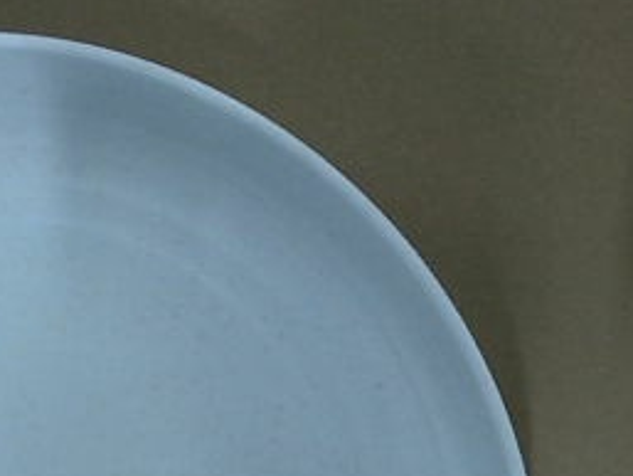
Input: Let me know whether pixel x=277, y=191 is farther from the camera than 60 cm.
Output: No
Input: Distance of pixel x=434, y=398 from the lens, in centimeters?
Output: 23 cm.
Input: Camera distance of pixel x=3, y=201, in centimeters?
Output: About 25 cm.
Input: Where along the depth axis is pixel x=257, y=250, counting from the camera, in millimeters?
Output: Close to 245 mm.
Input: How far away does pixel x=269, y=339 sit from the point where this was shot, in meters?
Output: Around 0.25 m.
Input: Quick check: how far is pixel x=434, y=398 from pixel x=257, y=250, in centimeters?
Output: About 5 cm apart.
